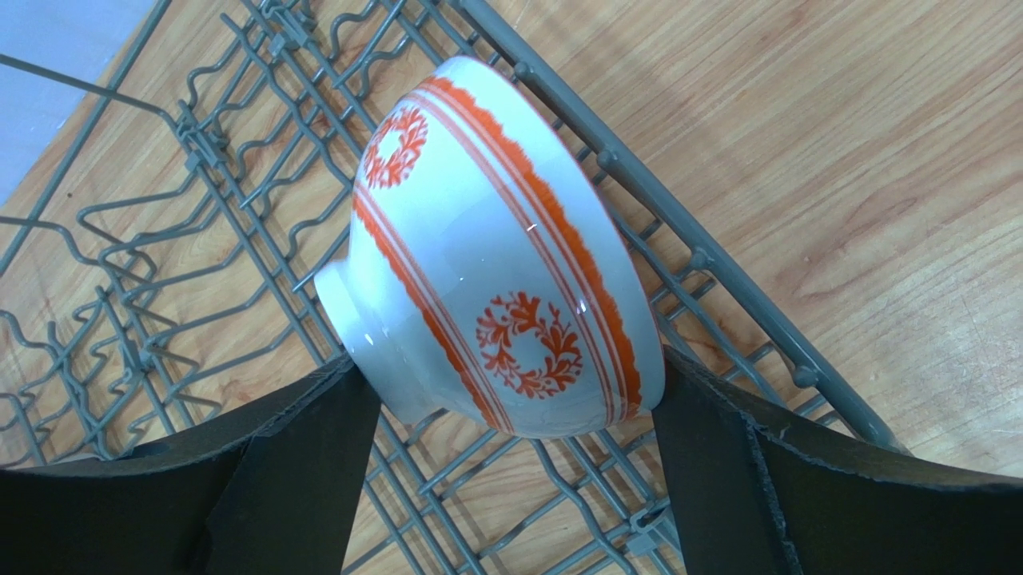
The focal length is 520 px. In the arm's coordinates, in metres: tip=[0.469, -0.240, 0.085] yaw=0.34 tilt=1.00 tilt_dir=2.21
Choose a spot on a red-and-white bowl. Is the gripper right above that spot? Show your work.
Red-and-white bowl: at (493, 251)
Going straight down, the gripper lands at: (516, 358)
Gap right in the picture: about 0.020 m (measured in the arm's xy plane; from this camera angle, the point appears left of the landing spot)
Gap up in the picture: about 0.023 m
Picture right, in the arm's axes = (cos(yaw), sin(yaw)) = (cos(0.34), sin(0.34)) = (0.943, 0.333)
Picture up, in the arm's axes = (-sin(yaw), cos(yaw)) = (-0.333, 0.943)
Move = gap right * picture right + gap up * picture up = 0.020 * (0.943, 0.333) + 0.023 * (-0.333, 0.943) = (0.011, 0.028) m
Target = tip + move = (0.469, -0.240) + (0.011, 0.028) = (0.480, -0.212) m
Distance to move = sqrt(0.011^2 + 0.028^2) = 0.030 m
Lined up (within 0.02 m)? 0.030 >= 0.02, so no
